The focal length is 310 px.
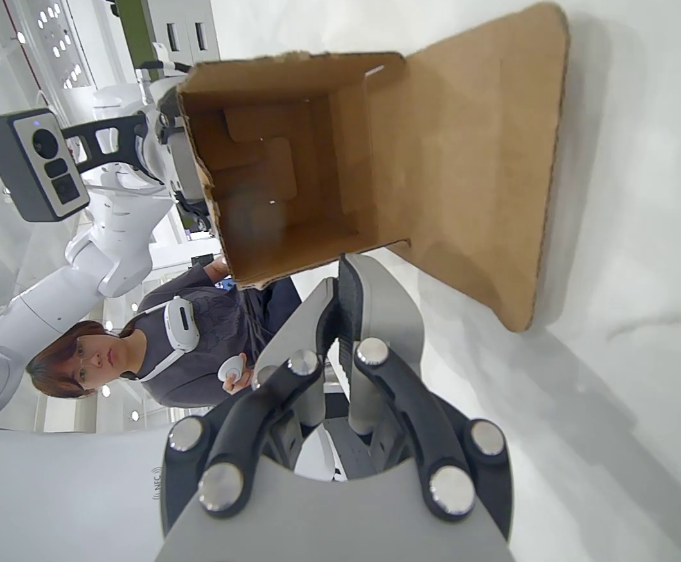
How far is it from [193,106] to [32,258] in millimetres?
6605

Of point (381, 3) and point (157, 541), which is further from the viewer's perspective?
point (157, 541)

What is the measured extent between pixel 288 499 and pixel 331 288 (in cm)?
6.9

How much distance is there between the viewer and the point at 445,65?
0.291ft

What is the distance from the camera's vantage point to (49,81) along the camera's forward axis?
509.2 centimetres

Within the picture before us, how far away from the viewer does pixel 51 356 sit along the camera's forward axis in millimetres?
741

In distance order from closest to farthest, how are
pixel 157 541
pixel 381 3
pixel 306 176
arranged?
pixel 381 3 < pixel 306 176 < pixel 157 541

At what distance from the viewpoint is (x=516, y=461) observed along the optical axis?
10.9cm

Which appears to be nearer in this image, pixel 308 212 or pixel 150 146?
pixel 308 212

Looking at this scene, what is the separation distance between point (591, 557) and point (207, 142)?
0.760 ft

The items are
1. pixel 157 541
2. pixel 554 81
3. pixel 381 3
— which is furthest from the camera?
pixel 157 541

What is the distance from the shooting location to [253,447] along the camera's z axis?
0.064 meters

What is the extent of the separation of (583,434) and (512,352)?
0.029m

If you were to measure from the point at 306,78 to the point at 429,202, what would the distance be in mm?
71

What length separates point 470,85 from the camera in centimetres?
8.2

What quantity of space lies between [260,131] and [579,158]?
6.11 inches

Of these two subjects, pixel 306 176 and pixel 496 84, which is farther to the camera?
pixel 306 176

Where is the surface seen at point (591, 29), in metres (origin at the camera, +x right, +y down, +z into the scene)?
(0.049, -0.049, 0.052)

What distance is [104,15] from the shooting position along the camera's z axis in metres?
4.647

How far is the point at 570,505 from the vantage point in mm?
89

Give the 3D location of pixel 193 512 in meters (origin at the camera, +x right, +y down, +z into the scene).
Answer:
(-0.027, 0.042, 0.054)

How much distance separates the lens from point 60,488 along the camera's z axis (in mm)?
343

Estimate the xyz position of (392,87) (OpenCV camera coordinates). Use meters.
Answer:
(0.020, -0.076, 0.115)
